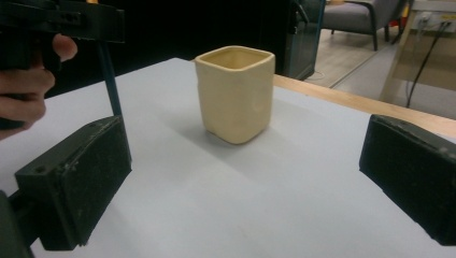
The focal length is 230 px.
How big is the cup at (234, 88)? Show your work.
Physical size ≈ 14.1 cm
Edges: (234, 45), (234, 143)
Size in the image = 143 − 45 = 98 px
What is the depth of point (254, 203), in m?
0.246
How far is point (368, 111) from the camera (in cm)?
42.7
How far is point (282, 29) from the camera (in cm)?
145.6
